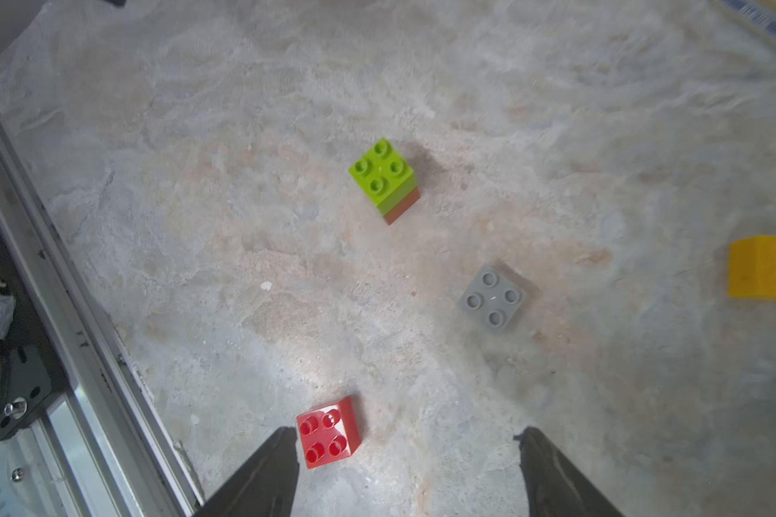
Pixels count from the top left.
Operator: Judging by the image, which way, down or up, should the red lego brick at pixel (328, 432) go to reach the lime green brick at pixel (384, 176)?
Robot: Up.
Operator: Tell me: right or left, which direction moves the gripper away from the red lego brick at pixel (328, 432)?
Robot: Right.
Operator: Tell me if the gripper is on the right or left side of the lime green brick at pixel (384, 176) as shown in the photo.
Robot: Right.
